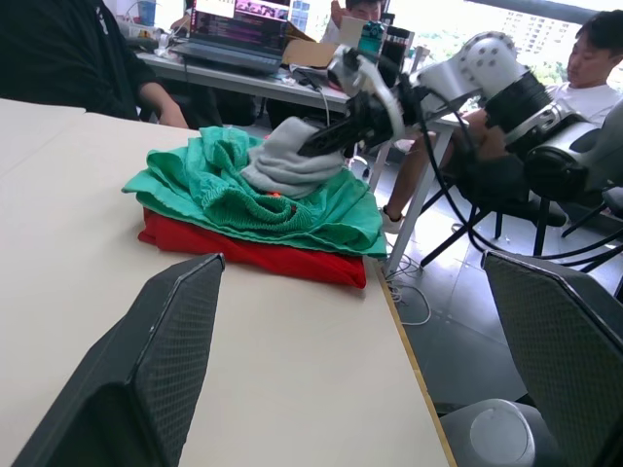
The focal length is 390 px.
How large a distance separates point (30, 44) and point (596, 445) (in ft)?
3.637

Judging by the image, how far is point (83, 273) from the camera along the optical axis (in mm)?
287

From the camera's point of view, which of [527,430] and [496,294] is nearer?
[496,294]

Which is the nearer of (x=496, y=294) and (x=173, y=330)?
(x=173, y=330)

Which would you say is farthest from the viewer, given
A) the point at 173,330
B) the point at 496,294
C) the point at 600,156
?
the point at 600,156

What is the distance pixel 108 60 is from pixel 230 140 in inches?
26.07

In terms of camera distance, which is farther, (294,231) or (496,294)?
(294,231)

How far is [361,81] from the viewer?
0.392 m

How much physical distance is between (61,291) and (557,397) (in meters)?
0.296

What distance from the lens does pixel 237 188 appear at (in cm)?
34.5

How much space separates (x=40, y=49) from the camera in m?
0.838

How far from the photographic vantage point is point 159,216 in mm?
330

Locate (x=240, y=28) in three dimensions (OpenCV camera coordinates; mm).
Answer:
(-177, -537, 1001)

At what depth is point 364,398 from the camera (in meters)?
0.247

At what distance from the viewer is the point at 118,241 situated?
328 millimetres

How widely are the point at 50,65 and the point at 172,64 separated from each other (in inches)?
10.26

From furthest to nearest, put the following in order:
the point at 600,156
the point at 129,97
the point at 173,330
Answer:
the point at 129,97
the point at 600,156
the point at 173,330

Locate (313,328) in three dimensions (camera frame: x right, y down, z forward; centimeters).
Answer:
(0.4, 7.2, 29.1)

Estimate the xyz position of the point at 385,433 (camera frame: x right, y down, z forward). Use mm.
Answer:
(47, 120, 229)

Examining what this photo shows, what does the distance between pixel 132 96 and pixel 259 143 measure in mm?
618

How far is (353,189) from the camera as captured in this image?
40.9cm

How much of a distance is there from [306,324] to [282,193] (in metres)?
0.144

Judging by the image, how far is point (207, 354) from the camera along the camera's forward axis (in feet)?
0.294
